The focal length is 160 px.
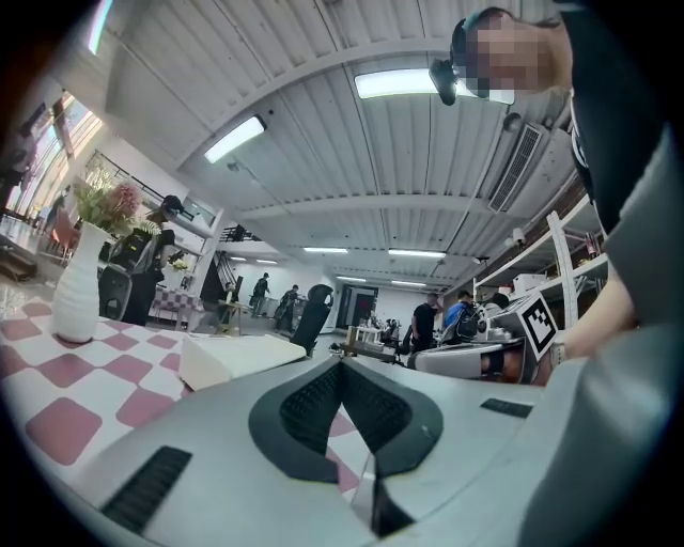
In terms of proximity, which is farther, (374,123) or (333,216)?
(333,216)

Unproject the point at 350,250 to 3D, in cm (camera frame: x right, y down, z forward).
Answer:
(20.7, -60.7, 447.5)

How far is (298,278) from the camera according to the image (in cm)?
480.7

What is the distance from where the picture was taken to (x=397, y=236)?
3.58 m

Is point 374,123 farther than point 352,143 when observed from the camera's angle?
No

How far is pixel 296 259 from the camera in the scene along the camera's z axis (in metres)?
4.76

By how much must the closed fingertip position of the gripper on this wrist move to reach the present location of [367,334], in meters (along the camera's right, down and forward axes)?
(0.725, 1.832, 4.514)

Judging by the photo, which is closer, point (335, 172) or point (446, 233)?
point (335, 172)

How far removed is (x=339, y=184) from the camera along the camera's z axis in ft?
8.00

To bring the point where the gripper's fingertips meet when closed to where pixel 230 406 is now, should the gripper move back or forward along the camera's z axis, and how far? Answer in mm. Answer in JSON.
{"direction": "back", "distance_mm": 62}

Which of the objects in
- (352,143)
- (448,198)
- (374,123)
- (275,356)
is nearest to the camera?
(275,356)

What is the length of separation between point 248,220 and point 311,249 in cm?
188.0

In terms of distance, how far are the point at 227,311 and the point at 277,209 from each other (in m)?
2.31

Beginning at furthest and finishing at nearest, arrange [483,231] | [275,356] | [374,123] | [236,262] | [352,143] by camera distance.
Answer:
1. [236,262]
2. [483,231]
3. [352,143]
4. [374,123]
5. [275,356]

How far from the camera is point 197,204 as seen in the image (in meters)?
5.17

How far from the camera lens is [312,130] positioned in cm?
159.3

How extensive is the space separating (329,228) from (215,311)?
11.849 feet

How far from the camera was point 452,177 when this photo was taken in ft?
5.87

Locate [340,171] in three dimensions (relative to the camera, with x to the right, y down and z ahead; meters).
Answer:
(-0.033, -1.504, 2.178)

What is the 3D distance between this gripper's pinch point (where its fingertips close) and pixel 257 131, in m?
2.16

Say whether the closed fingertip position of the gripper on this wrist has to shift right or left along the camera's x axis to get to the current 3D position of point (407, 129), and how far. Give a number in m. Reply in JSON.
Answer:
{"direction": "right", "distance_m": 0.712}

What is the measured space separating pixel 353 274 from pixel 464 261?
3.30 metres

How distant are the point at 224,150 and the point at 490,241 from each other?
502.4 cm

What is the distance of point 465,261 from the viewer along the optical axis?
378.6 centimetres

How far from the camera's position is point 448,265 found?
425.7cm

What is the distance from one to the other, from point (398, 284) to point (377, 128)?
170.47 inches

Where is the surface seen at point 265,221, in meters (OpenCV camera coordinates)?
(-2.046, -1.345, 3.955)
